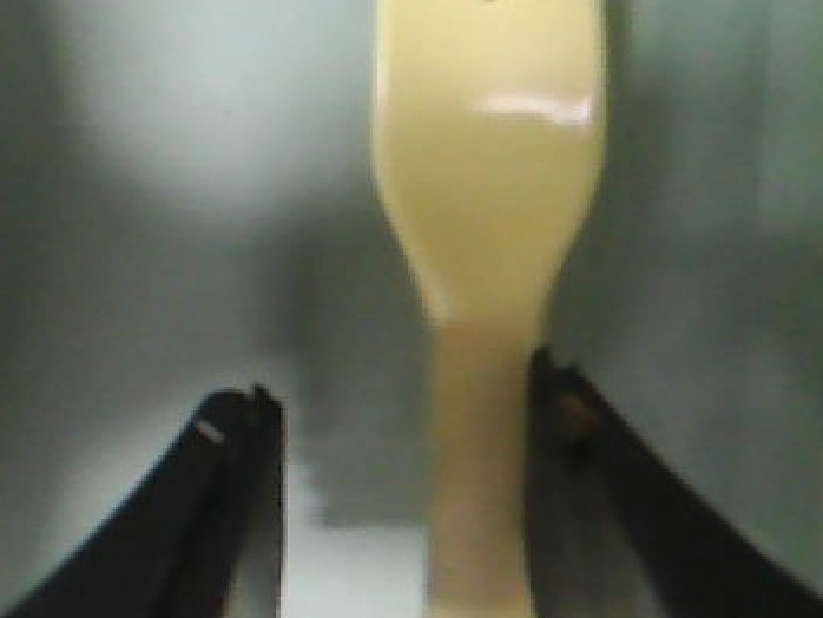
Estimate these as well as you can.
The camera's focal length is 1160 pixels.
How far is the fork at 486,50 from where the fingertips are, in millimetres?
That's about 44 millimetres.
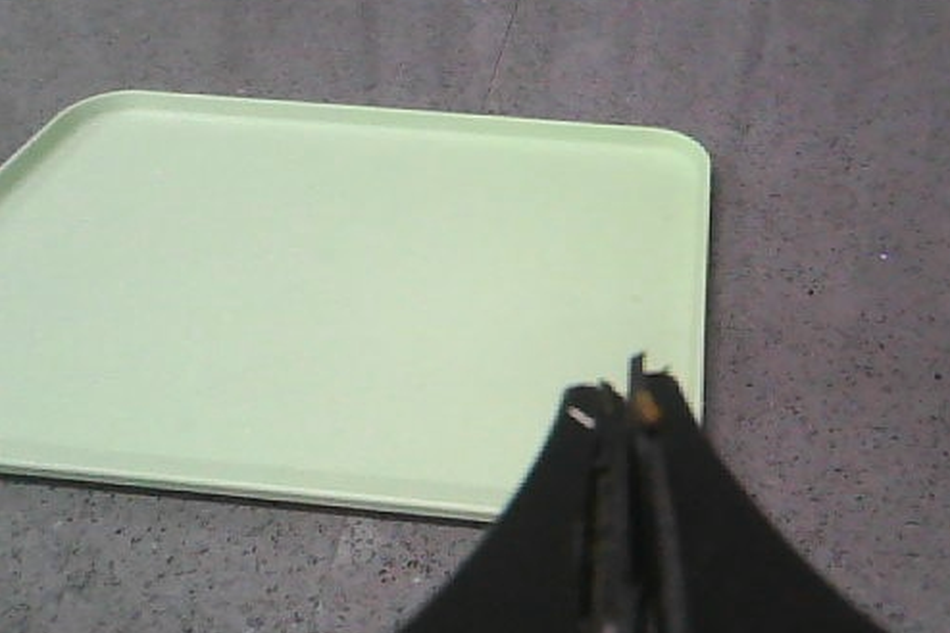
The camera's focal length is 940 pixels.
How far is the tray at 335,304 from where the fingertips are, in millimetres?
That's about 349 millimetres.
